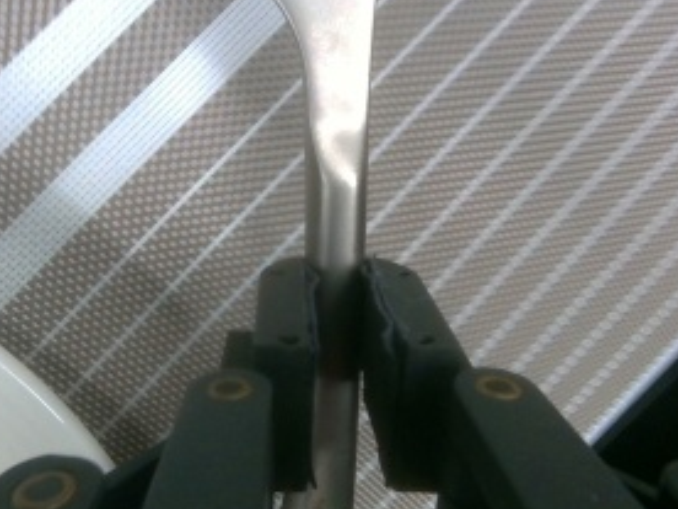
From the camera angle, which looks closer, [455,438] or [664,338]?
[455,438]

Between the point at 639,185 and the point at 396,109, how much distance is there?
8.2 centimetres

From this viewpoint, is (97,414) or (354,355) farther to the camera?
(97,414)

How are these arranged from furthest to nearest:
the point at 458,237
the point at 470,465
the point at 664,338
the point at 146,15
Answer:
1. the point at 664,338
2. the point at 458,237
3. the point at 146,15
4. the point at 470,465

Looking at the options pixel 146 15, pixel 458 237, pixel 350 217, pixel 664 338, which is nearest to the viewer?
pixel 350 217

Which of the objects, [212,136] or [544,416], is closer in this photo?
[544,416]

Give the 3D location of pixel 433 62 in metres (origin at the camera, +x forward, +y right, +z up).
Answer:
(0.140, 0.024, 0.049)

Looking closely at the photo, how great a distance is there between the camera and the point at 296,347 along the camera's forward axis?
67 mm

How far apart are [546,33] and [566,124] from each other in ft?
0.082

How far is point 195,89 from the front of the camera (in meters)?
0.123

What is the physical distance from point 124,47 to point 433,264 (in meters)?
0.095

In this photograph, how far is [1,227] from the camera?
0.113 metres

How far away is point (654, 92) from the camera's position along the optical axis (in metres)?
0.163

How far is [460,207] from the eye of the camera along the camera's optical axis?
15.1 centimetres

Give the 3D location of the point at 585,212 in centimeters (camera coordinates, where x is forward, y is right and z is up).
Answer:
(16.4, 7.1, 1.2)

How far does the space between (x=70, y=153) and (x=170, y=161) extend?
2.2 cm

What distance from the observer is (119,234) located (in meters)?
0.122

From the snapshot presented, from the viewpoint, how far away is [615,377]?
0.591ft

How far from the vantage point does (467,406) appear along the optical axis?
6.4 centimetres

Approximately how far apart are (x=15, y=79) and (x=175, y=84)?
0.034 metres

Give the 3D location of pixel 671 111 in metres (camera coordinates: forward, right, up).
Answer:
(0.166, 0.097, 0.042)

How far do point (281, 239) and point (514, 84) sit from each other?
2.96 inches

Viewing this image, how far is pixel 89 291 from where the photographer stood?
12.2cm
